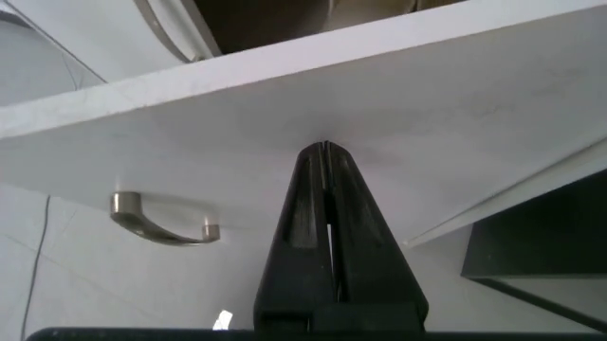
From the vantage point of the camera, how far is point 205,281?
0.974 meters

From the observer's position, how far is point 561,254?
17.45 inches

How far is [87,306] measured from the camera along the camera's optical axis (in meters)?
1.000

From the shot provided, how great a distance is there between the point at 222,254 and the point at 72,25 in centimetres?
78.1

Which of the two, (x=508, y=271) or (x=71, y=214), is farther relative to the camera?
(x=71, y=214)

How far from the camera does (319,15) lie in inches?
15.75

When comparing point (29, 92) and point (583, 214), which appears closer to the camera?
point (583, 214)

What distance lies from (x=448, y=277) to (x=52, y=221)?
1.339 m

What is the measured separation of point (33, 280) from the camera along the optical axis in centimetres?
105.0

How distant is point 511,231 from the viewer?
61.3 centimetres

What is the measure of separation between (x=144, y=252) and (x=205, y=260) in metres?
0.215

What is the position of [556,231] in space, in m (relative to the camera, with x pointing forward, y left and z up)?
(0.473, -0.394, -0.097)

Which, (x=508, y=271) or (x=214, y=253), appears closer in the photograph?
(x=508, y=271)

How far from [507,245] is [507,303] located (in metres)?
0.364

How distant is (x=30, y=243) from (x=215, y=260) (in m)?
0.691

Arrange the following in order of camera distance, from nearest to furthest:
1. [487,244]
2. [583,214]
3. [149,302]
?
[583,214] < [487,244] < [149,302]

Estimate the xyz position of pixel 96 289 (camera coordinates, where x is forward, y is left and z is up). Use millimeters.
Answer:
(1012, 675, -398)

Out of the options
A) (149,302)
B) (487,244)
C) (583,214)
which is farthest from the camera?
(149,302)

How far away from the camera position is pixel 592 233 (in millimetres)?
401

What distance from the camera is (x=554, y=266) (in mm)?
448

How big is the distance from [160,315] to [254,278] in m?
0.318

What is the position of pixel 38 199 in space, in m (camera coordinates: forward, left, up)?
(1.126, 0.962, -0.113)

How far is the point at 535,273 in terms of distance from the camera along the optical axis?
0.489m
